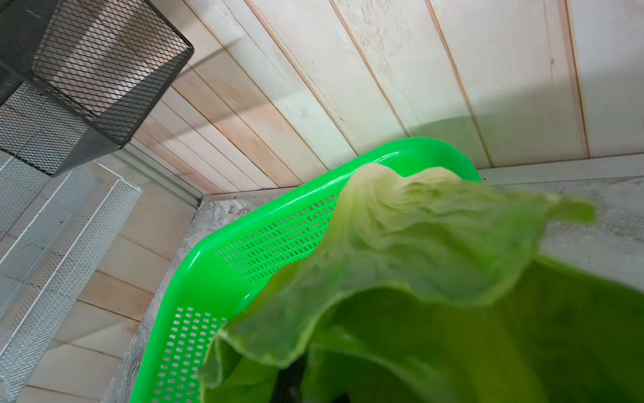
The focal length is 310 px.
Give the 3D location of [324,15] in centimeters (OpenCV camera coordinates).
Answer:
(0.2, -15.3, 25.8)

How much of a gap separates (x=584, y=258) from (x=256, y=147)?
0.399 meters

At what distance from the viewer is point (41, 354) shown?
47.8 cm

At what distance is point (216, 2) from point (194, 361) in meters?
0.373

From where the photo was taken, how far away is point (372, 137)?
37.1 centimetres

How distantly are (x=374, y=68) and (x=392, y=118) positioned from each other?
0.063 metres

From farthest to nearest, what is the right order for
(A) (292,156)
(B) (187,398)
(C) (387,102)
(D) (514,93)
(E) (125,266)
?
(E) (125,266)
(A) (292,156)
(B) (187,398)
(C) (387,102)
(D) (514,93)

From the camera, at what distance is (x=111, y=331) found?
2.007 ft

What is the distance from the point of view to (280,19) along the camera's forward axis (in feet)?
0.902

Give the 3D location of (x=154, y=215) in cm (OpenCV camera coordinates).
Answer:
(-36.1, 2.5, 65.4)

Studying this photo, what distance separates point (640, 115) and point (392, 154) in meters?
0.189

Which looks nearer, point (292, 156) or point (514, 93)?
point (514, 93)

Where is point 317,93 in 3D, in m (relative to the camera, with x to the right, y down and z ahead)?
(-0.005, -0.115, 0.339)

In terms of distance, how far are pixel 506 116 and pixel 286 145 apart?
0.277 m

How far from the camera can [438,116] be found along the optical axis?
309mm

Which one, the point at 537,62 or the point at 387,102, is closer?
the point at 537,62

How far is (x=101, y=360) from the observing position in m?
0.602

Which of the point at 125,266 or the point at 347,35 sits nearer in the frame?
the point at 347,35

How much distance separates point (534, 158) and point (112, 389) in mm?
720

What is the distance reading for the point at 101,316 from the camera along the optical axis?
1.957 ft

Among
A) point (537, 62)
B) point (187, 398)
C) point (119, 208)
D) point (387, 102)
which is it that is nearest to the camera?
point (537, 62)

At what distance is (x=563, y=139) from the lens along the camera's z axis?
282mm

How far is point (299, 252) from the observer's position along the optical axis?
37.8 cm
